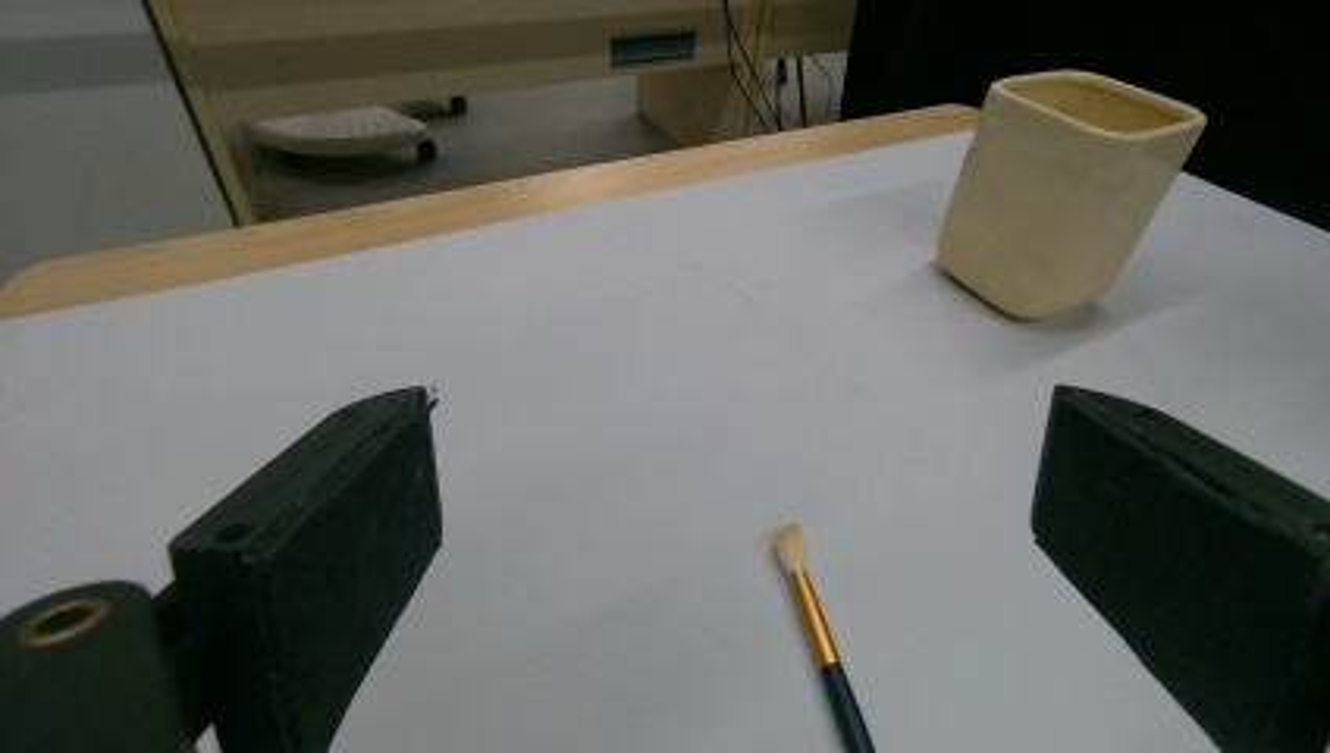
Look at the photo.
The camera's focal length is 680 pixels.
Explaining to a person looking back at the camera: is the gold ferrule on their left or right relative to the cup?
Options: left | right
right
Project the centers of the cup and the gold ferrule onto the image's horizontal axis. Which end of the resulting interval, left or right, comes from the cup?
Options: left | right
right
